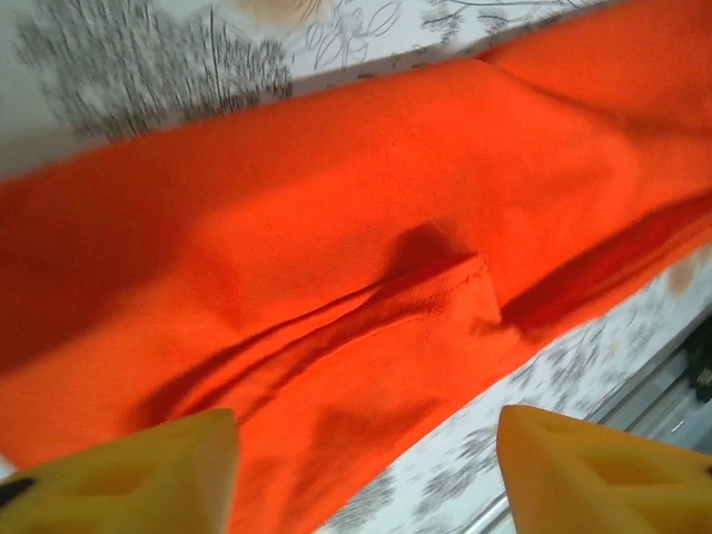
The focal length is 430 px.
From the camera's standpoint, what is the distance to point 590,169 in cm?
23.8

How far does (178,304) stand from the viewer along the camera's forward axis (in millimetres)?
140

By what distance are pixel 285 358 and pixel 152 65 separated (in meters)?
0.11

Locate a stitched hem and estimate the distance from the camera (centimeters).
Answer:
[445,284], 17.5 centimeters

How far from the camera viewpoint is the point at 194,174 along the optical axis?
139mm

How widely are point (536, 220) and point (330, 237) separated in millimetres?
119

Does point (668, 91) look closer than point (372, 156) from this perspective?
No

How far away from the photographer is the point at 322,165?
15.8 cm

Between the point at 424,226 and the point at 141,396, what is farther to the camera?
the point at 424,226

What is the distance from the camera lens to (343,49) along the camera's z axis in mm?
177

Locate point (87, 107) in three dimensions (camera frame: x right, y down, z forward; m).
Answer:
(-0.088, -0.052, 0.138)

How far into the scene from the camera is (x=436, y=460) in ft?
0.80

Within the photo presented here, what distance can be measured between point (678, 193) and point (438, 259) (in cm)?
21.4

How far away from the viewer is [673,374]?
36.5cm

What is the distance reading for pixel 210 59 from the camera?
0.15 m

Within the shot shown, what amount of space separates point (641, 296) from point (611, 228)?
91mm

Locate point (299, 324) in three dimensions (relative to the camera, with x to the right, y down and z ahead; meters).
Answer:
(-0.023, 0.021, 0.165)

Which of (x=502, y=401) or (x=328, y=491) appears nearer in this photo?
(x=328, y=491)
